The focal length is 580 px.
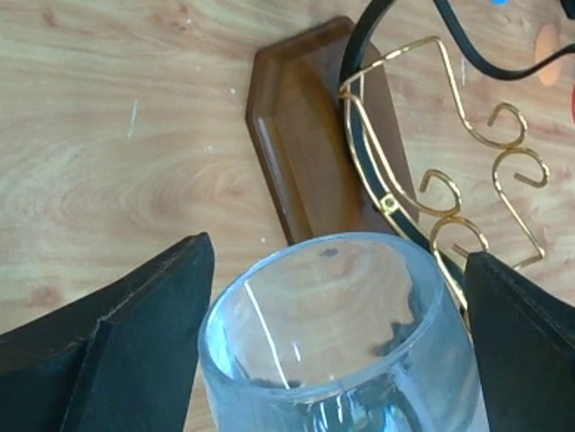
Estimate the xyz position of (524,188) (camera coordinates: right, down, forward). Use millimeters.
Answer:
(279, -32, 657)

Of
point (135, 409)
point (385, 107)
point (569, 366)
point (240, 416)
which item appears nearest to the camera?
point (569, 366)

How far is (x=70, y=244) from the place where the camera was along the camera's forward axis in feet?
1.03

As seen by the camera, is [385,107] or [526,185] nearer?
[385,107]

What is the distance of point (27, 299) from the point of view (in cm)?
30.5

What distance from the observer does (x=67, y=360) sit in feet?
0.24

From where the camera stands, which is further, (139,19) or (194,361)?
(139,19)

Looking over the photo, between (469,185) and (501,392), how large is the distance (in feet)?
1.62

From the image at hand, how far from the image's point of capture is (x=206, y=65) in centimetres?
35.5

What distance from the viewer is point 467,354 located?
0.447 ft

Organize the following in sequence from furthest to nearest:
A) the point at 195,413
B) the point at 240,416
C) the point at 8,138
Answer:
1. the point at 195,413
2. the point at 8,138
3. the point at 240,416

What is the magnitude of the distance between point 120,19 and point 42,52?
4.7cm

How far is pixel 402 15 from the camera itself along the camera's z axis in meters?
0.47

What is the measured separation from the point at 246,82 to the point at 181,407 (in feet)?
0.93

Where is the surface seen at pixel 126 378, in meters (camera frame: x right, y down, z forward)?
(-0.025, 0.025, 0.093)

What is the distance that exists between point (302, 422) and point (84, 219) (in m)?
0.23

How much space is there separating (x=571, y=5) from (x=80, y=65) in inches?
24.36

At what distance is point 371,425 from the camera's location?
0.12 m

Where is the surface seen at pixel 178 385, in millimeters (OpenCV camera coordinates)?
(-22, 34, 121)

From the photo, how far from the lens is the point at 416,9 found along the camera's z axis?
0.49 meters

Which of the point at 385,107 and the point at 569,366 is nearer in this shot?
the point at 569,366

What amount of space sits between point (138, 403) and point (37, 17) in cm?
25.0

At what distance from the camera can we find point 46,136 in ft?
0.99
